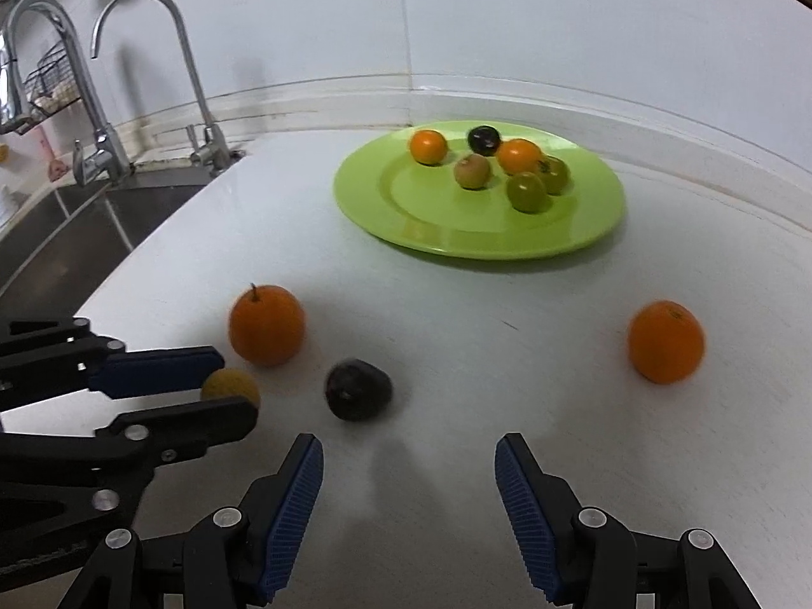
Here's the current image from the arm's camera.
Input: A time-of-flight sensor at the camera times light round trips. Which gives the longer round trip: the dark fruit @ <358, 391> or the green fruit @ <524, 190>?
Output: the green fruit
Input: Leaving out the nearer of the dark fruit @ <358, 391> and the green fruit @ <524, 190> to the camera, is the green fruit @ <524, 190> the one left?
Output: yes
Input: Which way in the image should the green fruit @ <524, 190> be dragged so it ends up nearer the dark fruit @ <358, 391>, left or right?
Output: left
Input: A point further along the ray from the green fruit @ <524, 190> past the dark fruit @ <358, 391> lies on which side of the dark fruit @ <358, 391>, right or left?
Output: left
